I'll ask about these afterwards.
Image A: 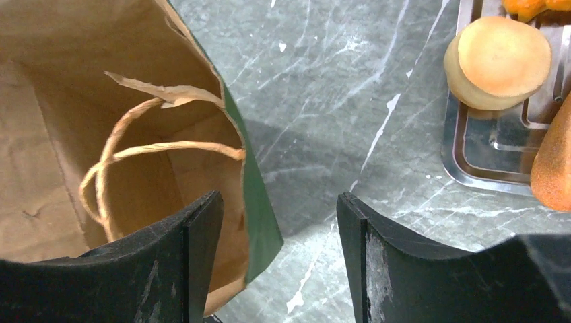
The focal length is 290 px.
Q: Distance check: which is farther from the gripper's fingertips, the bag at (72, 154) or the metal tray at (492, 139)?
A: The metal tray.
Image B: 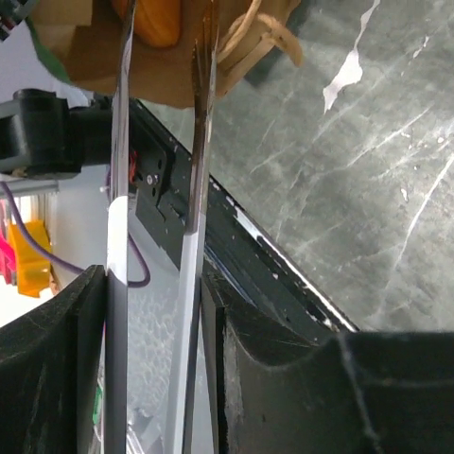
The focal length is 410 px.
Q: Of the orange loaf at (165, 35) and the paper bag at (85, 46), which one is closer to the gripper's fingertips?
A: The paper bag.
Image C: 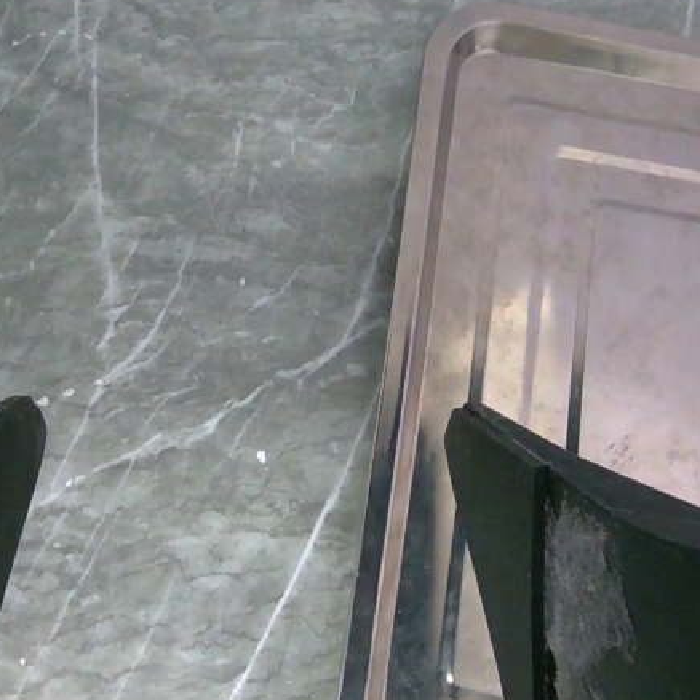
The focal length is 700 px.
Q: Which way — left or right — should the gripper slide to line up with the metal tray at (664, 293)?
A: Right.
